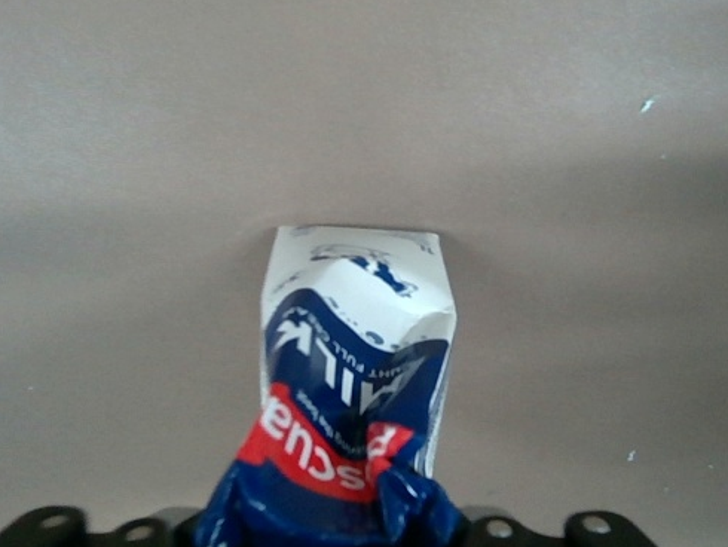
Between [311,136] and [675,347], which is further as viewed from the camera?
[675,347]

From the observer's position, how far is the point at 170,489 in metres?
0.309

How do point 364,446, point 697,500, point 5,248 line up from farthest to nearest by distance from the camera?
point 697,500
point 5,248
point 364,446

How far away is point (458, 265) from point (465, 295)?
0.016 metres

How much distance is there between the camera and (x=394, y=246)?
0.249m

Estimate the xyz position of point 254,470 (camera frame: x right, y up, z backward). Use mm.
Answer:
(-21, -37, -109)

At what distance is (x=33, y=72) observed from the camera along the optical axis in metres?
0.266

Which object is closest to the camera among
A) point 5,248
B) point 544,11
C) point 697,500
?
point 544,11

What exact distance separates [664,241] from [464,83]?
126 mm

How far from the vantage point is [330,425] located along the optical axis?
124 millimetres

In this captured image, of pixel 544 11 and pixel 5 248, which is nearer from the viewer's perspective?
pixel 544 11

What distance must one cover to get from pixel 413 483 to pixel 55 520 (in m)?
0.065

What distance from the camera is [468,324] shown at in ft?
0.948

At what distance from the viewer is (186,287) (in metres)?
0.286

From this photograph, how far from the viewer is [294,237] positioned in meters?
0.259

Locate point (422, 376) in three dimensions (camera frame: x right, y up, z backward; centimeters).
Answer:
(1.4, -2.5, -13.7)

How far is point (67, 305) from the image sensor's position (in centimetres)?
28.8

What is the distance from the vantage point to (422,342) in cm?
15.3

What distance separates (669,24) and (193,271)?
0.251m

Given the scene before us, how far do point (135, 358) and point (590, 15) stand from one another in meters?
0.273

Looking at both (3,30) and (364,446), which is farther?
(3,30)

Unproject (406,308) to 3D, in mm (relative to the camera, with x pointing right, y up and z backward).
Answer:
(12, -10, -168)

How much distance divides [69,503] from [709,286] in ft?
1.162
